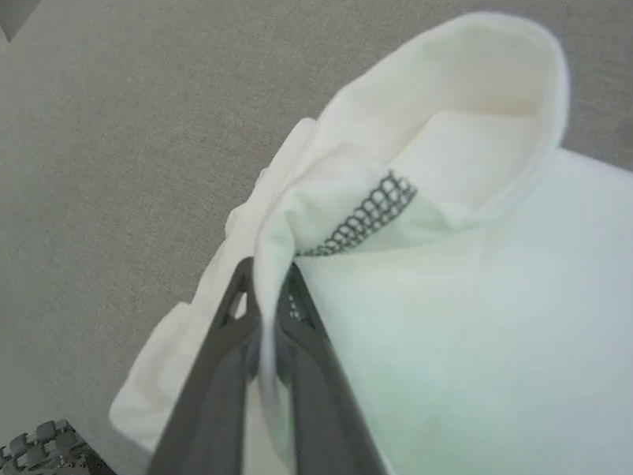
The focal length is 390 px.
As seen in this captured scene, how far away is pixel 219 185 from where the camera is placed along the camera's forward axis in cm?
23.1

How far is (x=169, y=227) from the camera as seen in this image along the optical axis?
0.763ft

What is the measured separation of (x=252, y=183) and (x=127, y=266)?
0.321 ft

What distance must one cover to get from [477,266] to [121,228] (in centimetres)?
21.0

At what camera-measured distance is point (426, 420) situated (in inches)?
6.12

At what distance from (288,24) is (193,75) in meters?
0.076

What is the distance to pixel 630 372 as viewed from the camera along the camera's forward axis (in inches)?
6.01

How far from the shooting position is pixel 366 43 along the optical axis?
240 mm

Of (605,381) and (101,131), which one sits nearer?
(605,381)

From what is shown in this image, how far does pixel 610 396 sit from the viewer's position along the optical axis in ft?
0.499

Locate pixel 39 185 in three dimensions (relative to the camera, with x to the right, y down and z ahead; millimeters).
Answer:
(-229, -44, 288)

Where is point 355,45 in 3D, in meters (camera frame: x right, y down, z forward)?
(0.023, -0.117, 0.242)

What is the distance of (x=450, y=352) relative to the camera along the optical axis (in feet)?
0.516

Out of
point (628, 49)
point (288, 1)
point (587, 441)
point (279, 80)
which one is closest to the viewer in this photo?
point (587, 441)

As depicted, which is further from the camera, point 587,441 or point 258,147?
point 258,147

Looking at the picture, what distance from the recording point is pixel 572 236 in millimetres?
167

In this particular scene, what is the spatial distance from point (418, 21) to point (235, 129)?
0.409 feet

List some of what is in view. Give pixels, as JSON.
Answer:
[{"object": "garment", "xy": [456, 132]}]
